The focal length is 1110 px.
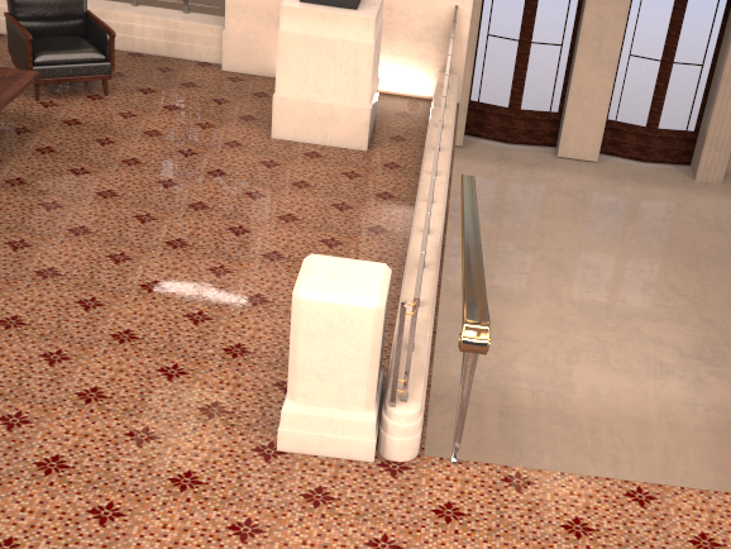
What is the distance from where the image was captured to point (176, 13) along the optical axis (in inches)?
384

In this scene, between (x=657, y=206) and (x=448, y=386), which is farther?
(x=657, y=206)

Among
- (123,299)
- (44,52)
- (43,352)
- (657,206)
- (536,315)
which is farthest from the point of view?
(657,206)

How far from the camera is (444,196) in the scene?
7.09 meters

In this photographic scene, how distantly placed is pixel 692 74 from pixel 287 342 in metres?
12.1

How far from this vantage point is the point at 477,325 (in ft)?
15.2

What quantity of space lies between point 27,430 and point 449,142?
391 centimetres

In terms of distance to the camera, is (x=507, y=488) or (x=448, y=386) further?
(x=448, y=386)

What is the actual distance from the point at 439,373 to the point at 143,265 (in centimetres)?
528

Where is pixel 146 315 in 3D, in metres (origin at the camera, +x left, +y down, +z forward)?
(1.14, 0.22, 5.99)

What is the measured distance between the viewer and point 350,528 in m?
4.61

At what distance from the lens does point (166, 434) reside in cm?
509

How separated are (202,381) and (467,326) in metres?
1.52

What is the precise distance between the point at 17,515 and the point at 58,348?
126 cm

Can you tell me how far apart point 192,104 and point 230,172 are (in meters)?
1.28

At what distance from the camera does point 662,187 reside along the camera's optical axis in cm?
1621

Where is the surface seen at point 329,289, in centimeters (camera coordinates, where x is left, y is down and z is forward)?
(15, 6, 474)

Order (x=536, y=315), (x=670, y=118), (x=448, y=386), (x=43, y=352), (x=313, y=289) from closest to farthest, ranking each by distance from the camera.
1. (x=313, y=289)
2. (x=43, y=352)
3. (x=448, y=386)
4. (x=536, y=315)
5. (x=670, y=118)

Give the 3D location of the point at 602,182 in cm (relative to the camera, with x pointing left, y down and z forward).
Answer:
(-345, -133, 1616)

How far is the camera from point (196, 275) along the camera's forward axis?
6.43m

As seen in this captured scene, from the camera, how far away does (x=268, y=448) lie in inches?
199

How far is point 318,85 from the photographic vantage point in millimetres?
8136
